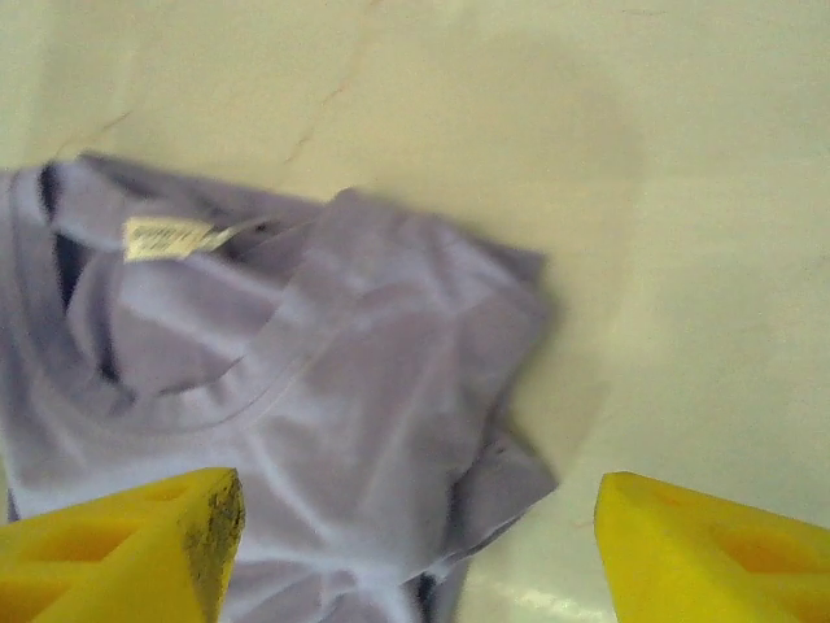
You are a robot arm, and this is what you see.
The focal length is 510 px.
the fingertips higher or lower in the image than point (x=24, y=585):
higher
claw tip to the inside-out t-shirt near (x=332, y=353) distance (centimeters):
8.1
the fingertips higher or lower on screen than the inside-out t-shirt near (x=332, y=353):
lower
